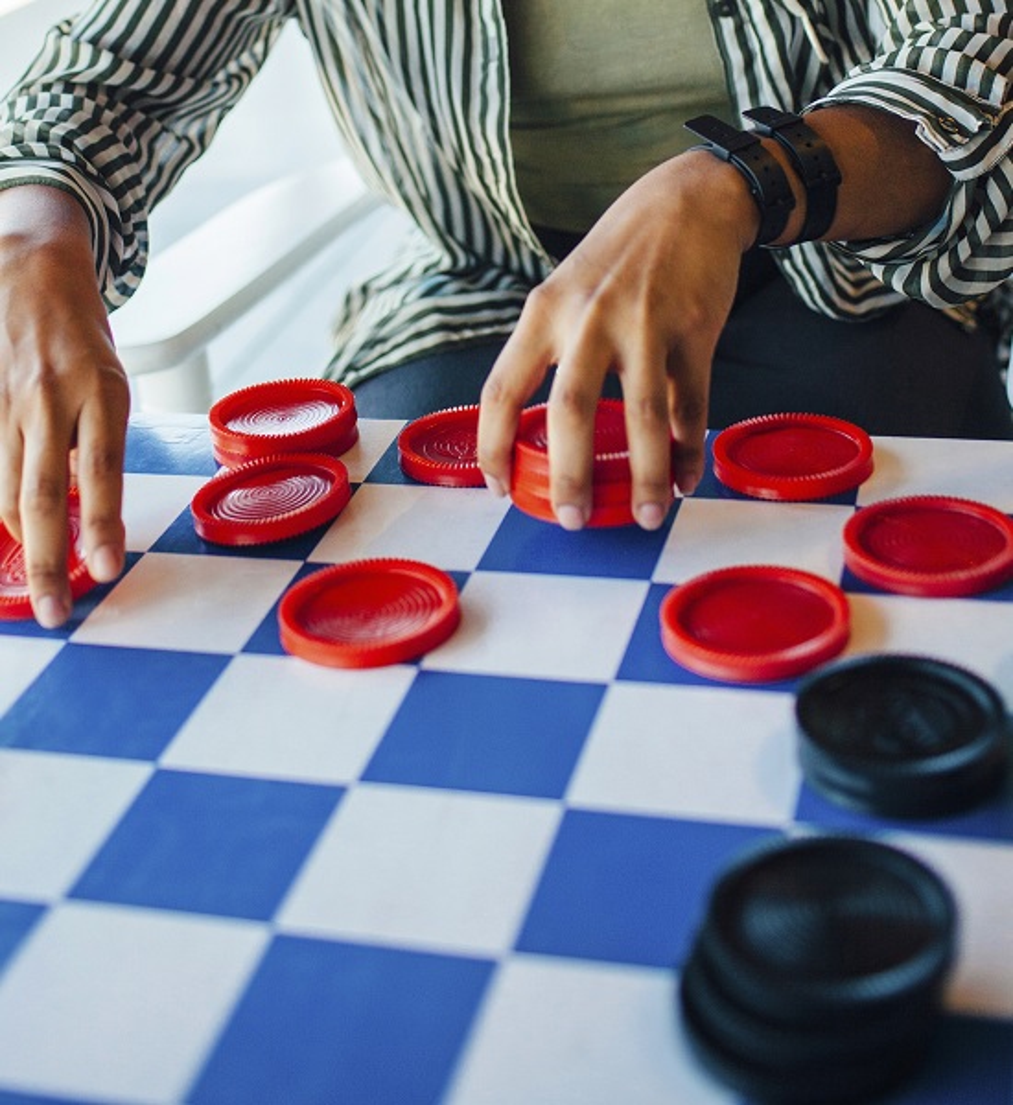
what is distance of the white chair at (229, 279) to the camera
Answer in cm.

Somewhere near 139.7 cm.

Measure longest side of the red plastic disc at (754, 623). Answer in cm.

I'd say 7.6 cm.

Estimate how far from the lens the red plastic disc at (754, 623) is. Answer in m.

0.871 m.

